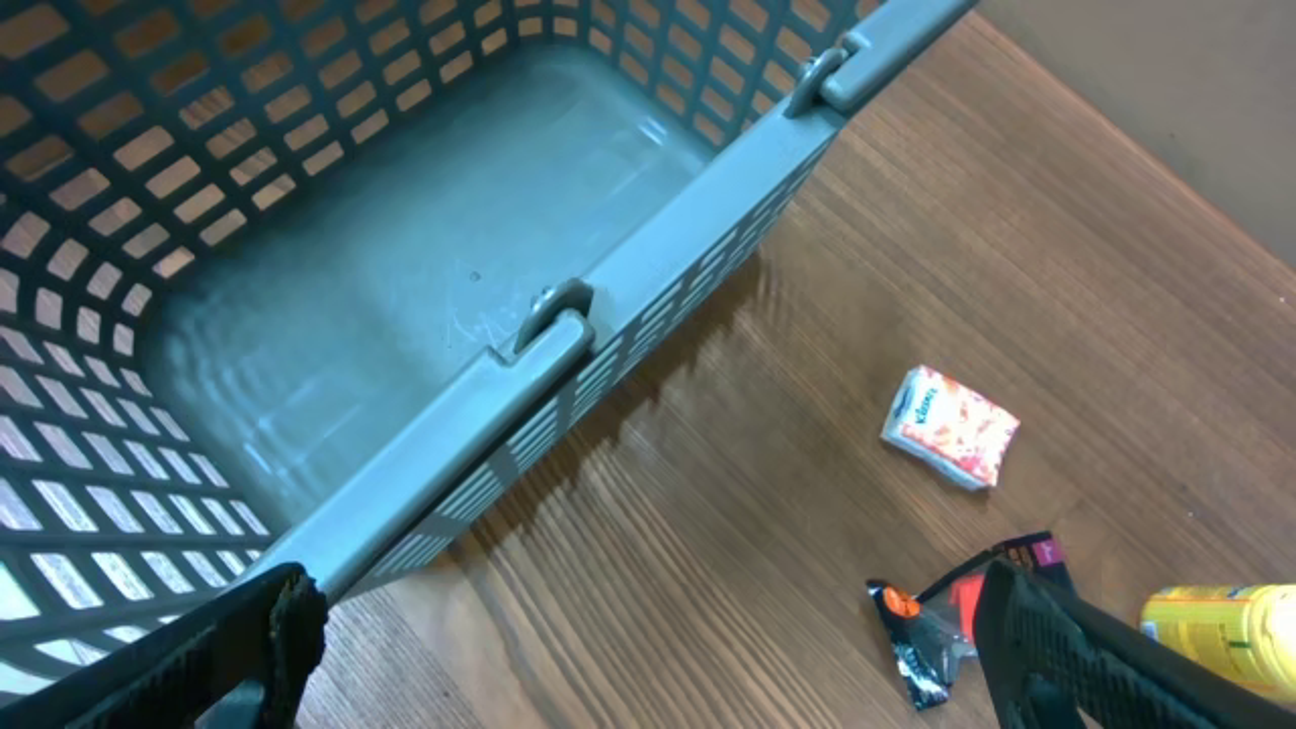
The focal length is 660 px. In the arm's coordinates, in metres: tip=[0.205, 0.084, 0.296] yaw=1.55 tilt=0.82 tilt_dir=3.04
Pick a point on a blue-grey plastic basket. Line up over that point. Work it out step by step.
Blue-grey plastic basket: at (375, 213)
Spot straight below the gripper: (599, 607)
Offset right in the image: about -0.153 m
Offset up in the image: about 0.237 m
Image right, in the arm's axes = (cos(yaw), sin(yaw)) = (cos(1.55), sin(1.55)) = (0.021, 1.000)
Image up, in the arm's axes = (-sin(yaw), cos(yaw)) = (-1.000, 0.021)
Move = offset right * image right + offset up * image up = -0.153 * (0.021, 1.000) + 0.237 * (-1.000, 0.021) = (-0.240, -0.148) m
Target = tip + move = (0.205, 0.084) + (-0.240, -0.148) = (-0.035, -0.064) m
Distance to move = sqrt((-0.240)^2 + (-0.148)^2) = 0.282 m
Lined up to begin with (within 0.02 m)? 0.282 >= 0.02, so no
